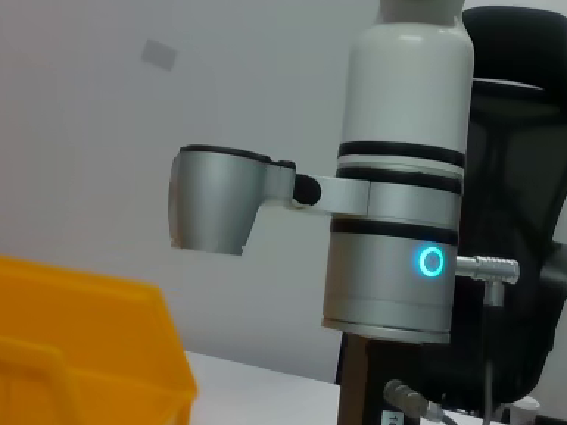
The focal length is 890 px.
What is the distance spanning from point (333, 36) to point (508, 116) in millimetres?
1615

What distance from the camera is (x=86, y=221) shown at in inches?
32.87

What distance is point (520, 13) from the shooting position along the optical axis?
226.3 centimetres

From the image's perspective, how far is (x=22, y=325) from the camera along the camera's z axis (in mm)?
566

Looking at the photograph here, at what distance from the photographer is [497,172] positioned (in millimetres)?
2306

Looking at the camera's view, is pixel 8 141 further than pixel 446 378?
No

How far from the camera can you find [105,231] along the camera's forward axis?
83.5 cm

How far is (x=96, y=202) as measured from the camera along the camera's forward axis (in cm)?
83.1

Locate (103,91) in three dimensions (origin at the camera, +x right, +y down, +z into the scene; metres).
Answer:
(-0.164, -0.110, 0.812)

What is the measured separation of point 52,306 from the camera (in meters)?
0.561

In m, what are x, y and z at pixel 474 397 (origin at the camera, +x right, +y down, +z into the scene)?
(0.409, 0.396, 1.954)

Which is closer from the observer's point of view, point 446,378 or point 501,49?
point 446,378

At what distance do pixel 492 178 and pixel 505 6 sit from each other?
0.442m

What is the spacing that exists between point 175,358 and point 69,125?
0.343 m

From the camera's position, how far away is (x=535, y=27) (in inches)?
88.15

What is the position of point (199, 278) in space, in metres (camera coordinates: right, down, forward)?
(-0.078, 0.062, 0.834)

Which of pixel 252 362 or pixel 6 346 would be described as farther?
pixel 252 362

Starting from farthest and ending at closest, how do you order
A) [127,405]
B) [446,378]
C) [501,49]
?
[501,49]
[446,378]
[127,405]

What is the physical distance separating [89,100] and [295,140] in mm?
193

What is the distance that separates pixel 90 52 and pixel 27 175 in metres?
0.131

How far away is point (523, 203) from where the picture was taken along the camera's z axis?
227.1 cm

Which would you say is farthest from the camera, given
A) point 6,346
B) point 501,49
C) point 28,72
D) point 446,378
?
point 501,49

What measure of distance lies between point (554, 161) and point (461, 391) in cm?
66.4
